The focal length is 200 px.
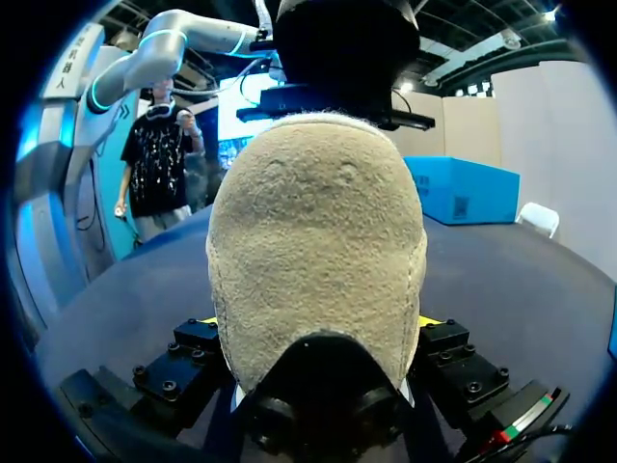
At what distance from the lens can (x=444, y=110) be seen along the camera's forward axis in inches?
73.44

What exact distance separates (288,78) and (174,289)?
0.746 ft

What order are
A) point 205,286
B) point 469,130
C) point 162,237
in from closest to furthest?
point 205,286 < point 162,237 < point 469,130

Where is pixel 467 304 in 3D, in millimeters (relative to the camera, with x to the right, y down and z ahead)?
(134, 62, 145)

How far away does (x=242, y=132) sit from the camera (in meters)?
1.580

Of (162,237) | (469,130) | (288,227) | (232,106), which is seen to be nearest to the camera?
(288,227)

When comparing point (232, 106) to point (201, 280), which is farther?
point (232, 106)

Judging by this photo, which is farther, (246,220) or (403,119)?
(403,119)

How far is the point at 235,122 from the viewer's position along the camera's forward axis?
152.6cm

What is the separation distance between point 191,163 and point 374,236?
2595mm

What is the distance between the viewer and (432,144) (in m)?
2.094

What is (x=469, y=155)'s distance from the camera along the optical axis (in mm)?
1789

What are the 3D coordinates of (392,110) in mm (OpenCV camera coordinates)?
(47, -85, 111)

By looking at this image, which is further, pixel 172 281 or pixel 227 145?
pixel 227 145

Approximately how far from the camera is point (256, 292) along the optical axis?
0.171 ft

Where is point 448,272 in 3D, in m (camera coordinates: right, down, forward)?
(0.147, 0.041, 0.201)

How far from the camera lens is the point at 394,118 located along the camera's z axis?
0.114 meters

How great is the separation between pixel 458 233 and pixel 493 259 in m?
0.109

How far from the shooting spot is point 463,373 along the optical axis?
0.142 feet

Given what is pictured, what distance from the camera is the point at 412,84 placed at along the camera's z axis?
2.601 meters

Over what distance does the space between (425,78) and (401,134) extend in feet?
6.720

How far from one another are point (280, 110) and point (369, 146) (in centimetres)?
8.8

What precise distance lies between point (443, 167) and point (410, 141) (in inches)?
84.84
